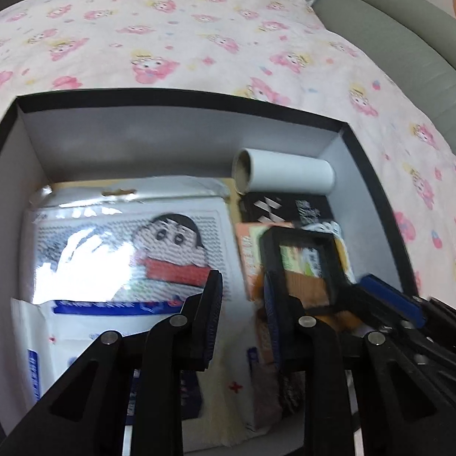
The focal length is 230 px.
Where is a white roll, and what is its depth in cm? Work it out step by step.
Location: (288, 170)
Edge pixels: (283, 192), (284, 153)
Size in pixels = sqrt((284 - 283)**2 + (192 - 153)**2) = 39 px
Actual size ~ 3.7 cm
Depth = focal length * actual size / size in pixels = 230 * 3.7 / 39 = 21.8 cm
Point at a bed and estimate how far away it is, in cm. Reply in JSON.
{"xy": [206, 43], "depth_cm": 36.2}
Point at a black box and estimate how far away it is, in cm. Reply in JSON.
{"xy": [183, 99], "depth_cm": 14.0}
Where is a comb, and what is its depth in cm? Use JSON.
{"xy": [303, 289], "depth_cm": 17.0}
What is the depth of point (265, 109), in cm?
16.7
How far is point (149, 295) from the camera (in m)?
0.133
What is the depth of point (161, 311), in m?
0.121
